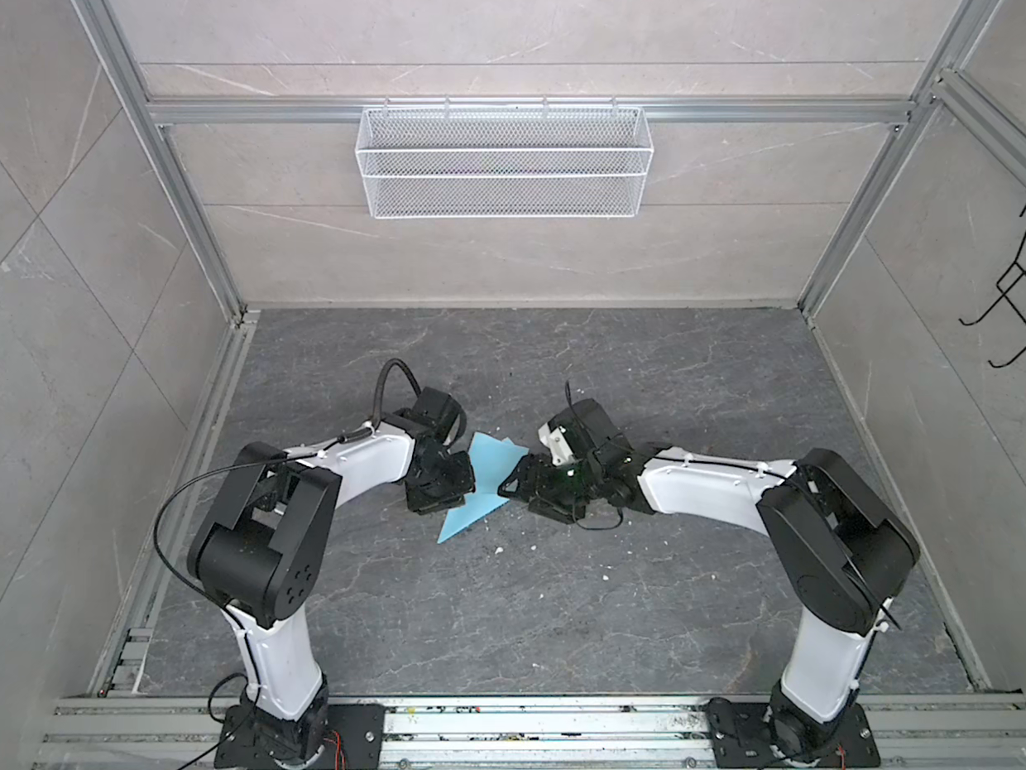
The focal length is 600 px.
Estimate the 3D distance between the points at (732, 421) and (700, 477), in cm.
49.6
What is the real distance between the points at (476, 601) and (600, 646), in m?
0.18
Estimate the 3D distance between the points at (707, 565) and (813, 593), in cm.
40.4
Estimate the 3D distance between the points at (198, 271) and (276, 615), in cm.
85.7
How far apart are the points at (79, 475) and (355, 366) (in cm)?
46.6
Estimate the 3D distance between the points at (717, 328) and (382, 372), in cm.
72.5
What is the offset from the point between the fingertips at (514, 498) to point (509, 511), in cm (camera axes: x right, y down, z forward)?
-0.7, 2.7, 3.3
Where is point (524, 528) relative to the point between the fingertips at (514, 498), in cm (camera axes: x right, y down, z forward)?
1.7, 4.9, 1.3
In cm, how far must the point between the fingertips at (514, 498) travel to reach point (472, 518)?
7.4
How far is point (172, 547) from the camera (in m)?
0.93
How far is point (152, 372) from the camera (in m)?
0.98
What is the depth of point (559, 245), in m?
1.16
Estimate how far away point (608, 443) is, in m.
0.76
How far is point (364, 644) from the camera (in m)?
0.82
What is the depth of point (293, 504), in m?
0.50
